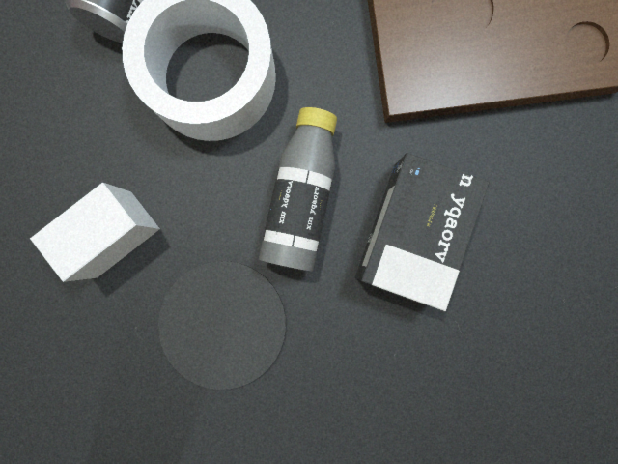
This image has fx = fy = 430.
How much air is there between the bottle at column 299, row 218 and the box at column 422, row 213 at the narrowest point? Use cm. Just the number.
3.5

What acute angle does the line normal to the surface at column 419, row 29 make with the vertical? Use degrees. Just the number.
0

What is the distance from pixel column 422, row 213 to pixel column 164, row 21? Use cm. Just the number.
23.8

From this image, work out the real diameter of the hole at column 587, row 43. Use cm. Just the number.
3.5

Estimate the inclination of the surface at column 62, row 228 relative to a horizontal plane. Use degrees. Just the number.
0

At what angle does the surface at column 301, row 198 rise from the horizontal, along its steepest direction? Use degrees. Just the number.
6

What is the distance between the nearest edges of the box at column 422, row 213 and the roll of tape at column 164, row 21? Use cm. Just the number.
11.5

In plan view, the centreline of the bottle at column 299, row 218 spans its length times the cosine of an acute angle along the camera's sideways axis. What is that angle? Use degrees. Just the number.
78

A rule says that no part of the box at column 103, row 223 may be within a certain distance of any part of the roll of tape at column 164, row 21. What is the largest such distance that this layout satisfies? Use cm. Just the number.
6.2

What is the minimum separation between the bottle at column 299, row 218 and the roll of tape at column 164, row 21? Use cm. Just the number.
2.8

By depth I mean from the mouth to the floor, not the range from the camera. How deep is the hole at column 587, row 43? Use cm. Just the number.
0.4

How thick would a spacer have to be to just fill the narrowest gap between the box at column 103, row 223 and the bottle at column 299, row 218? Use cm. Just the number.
8.6

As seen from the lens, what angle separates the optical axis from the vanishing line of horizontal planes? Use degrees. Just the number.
87

